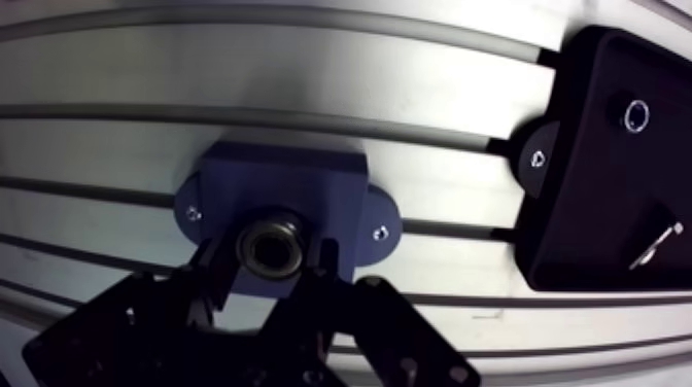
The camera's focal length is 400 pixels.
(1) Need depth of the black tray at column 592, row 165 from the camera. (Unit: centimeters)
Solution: Estimated at 18.5 centimeters.
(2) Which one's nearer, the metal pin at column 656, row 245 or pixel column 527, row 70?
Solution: It looks like pixel column 527, row 70 is nearer.
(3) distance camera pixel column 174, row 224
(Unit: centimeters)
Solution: Roughly 21.0 centimeters.
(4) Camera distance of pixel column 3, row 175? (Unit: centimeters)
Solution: It's about 19.6 centimeters away.
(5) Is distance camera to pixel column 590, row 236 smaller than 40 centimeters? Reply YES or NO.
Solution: YES
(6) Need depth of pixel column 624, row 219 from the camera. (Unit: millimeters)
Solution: About 200 millimeters from the camera.
